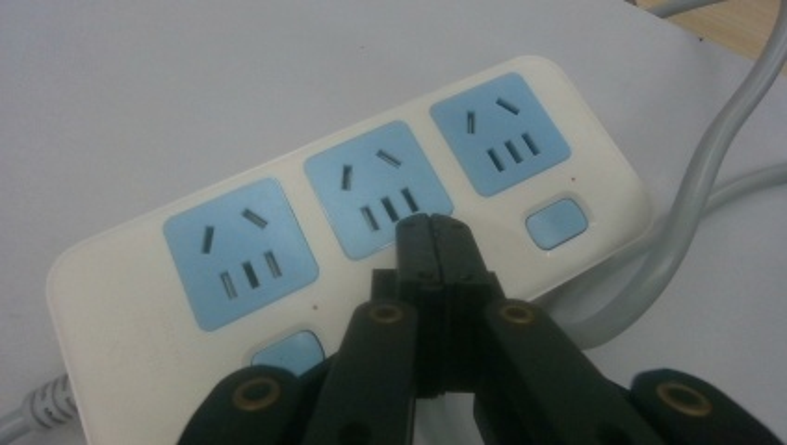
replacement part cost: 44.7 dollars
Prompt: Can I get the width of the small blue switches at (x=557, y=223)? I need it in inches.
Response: About 0.4in across.

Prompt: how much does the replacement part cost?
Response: the replacement part costs 44.7 dollars.

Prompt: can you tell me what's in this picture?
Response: a closed black gripper is over a white power strip with three light blue socket panels and two blue switches, lying on a pale surface with grey cables nearby.

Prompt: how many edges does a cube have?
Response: twelve edges

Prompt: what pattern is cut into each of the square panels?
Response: each one has two slanted slots above a row of three parallel slots.

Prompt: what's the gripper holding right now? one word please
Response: nothing

